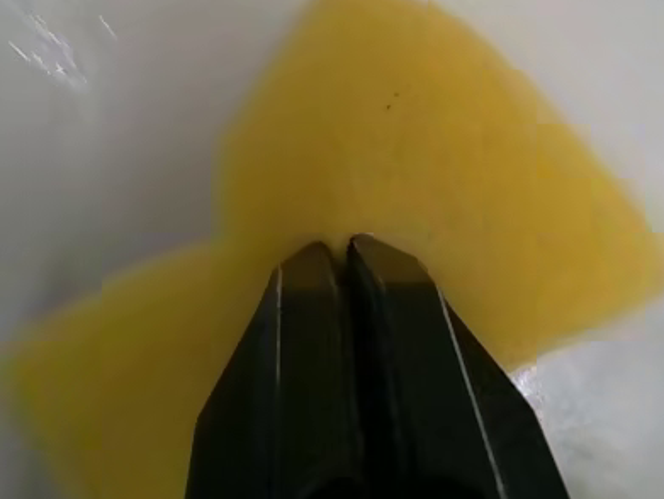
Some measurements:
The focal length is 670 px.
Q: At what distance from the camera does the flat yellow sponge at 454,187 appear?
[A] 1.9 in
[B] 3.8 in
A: [B] 3.8 in
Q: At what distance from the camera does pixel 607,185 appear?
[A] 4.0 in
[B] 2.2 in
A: [A] 4.0 in
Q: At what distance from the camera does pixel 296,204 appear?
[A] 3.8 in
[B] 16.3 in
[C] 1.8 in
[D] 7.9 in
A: [A] 3.8 in
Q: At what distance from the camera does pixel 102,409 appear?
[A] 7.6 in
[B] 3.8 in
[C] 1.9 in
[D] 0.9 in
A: [B] 3.8 in
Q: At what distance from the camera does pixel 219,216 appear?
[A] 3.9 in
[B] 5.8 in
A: [A] 3.9 in
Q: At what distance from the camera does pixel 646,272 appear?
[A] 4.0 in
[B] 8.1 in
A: [A] 4.0 in
